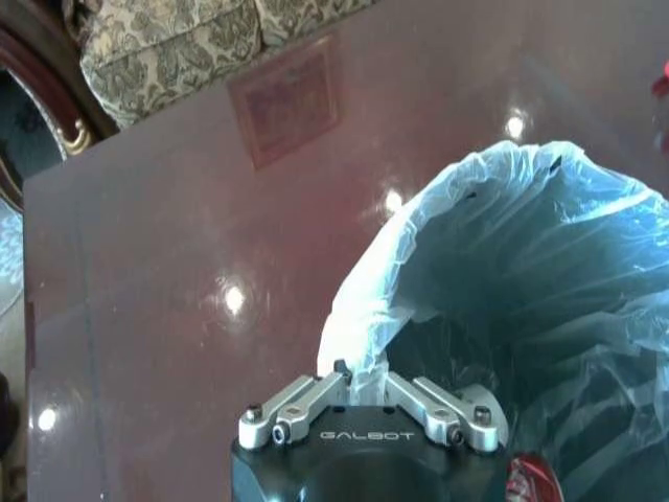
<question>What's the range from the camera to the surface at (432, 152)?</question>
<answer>61.5 cm</answer>
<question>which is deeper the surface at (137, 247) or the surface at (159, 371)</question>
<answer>The surface at (137, 247)</answer>
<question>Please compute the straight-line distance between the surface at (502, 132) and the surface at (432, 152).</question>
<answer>13.4 cm</answer>
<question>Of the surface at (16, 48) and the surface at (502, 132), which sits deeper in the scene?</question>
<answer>The surface at (16, 48)</answer>
